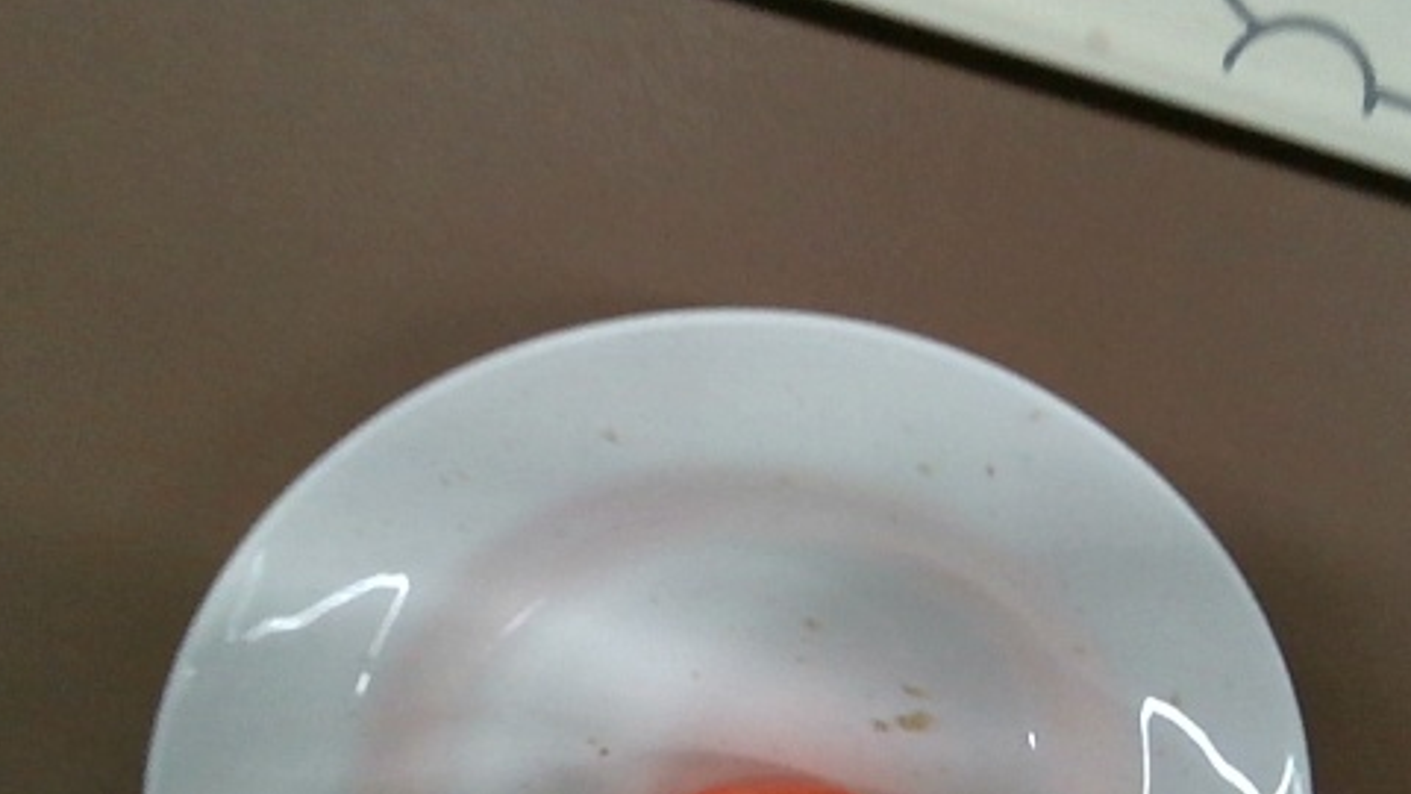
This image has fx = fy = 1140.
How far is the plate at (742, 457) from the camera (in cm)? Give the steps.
Actual span ≈ 21.7 cm
Opposite edges: (151, 751), (1306, 751)
Span in the image = 1306 - 151 = 1155 px
Depth = focal length * actual span / span in the image = 1140 * 21.7 / 1155 = 21.4 cm
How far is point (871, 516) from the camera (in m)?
0.22
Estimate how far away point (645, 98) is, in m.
0.22
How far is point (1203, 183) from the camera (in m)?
0.22
